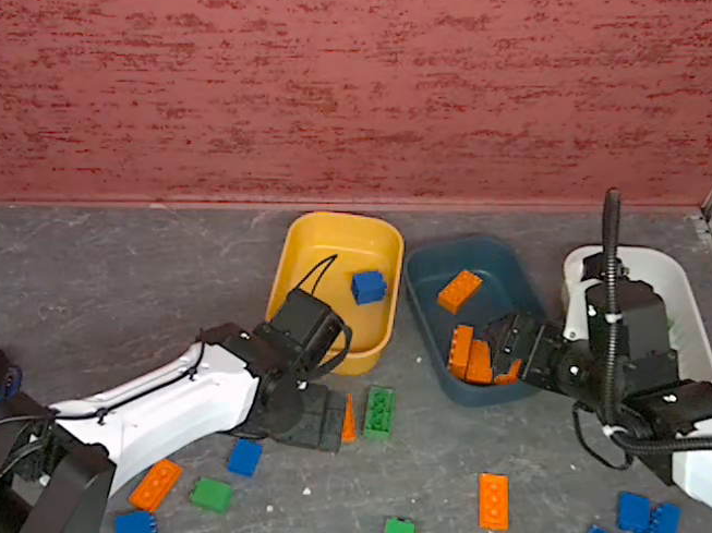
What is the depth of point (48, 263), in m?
1.169
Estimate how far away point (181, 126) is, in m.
1.152
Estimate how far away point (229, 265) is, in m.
1.174
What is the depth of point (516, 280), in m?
1.095
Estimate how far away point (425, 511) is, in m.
0.926
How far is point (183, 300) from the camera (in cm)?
112.6
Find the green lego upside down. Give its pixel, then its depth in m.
(382, 401), 1.003 m
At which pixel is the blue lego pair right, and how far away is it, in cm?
(659, 524), 89.7 cm
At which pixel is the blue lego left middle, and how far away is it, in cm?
(135, 531), 88.9 cm
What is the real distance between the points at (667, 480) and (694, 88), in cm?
69.7
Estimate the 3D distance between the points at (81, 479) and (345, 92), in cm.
75.5
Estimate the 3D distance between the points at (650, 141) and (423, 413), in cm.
54.9
